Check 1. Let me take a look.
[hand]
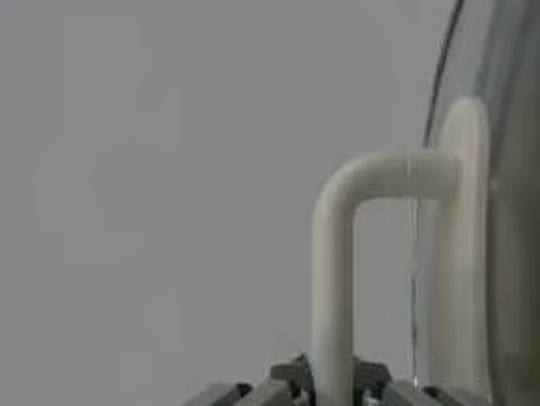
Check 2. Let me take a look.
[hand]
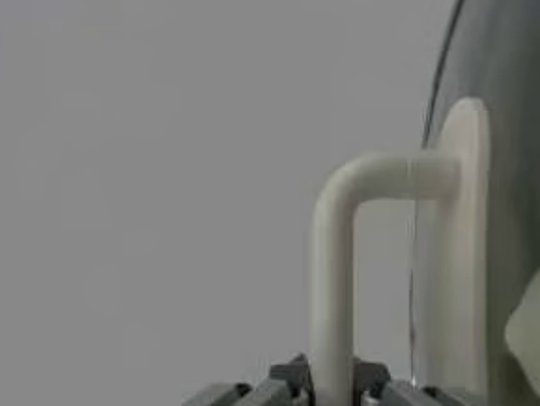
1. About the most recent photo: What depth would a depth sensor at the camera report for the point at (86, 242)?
47.7 cm.
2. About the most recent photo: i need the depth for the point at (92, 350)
46.8 cm.
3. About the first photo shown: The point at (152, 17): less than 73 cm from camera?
Yes.
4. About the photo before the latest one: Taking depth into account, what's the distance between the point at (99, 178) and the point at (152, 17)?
13.0 cm.
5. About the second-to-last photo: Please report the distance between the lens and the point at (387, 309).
47.3 cm.
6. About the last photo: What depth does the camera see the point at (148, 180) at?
48.0 cm.
